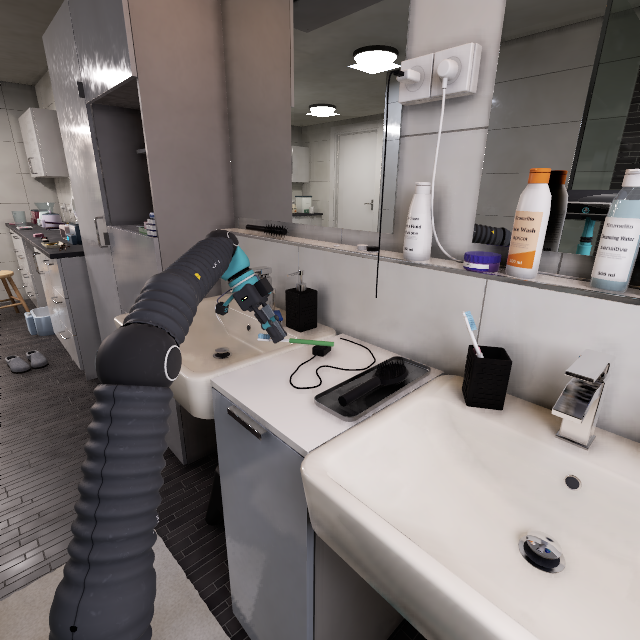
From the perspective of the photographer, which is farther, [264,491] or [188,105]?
[188,105]

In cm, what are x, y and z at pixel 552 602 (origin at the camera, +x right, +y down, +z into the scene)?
(30.2, 36.8, 48.7)

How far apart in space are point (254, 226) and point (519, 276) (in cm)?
95.2

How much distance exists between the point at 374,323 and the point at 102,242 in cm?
160.2

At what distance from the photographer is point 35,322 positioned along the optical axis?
124.75 inches

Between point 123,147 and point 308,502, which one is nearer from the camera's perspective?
point 308,502

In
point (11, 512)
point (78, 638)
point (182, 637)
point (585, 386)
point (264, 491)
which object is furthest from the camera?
point (11, 512)

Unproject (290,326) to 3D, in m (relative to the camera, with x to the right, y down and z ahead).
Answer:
(-0.089, 0.020, 1.127)

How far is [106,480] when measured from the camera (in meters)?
0.447

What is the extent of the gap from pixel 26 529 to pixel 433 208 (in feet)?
5.891

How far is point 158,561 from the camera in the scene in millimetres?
1272

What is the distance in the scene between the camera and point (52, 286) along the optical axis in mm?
2560

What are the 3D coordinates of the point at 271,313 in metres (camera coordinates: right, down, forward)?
(-0.113, -0.015, 0.873)

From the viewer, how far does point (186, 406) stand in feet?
2.963

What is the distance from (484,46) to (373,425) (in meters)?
0.783

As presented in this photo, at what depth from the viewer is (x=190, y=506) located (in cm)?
150.7

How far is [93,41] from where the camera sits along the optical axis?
139.7 cm

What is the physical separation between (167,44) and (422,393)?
138.4 centimetres

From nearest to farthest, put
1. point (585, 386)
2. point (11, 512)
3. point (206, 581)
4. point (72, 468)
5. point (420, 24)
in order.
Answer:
point (585, 386) → point (420, 24) → point (206, 581) → point (11, 512) → point (72, 468)

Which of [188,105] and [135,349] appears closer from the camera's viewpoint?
[135,349]

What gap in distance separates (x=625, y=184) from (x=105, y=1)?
62.74 inches

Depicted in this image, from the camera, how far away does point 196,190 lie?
1.446m

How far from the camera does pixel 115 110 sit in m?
1.691
